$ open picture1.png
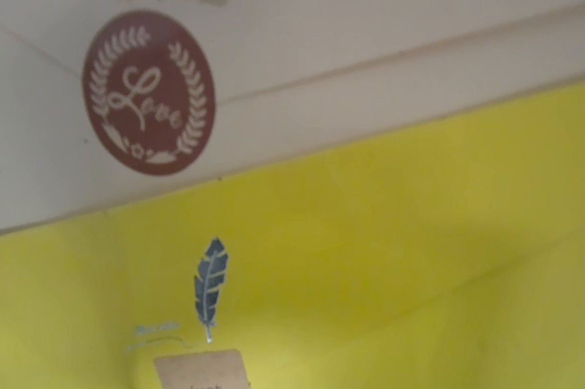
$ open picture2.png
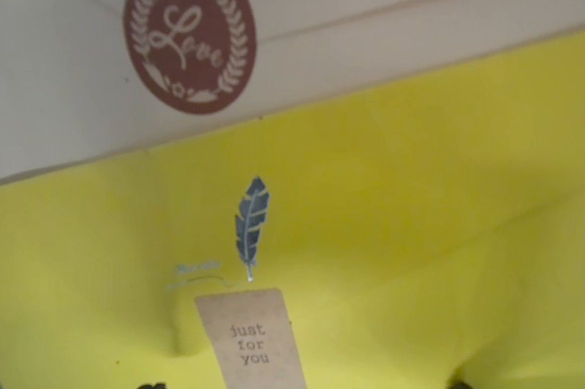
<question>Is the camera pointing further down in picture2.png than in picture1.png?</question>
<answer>yes</answer>
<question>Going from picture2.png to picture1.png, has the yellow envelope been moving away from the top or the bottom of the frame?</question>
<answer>the top</answer>
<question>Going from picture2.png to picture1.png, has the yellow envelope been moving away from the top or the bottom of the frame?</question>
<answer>the top</answer>
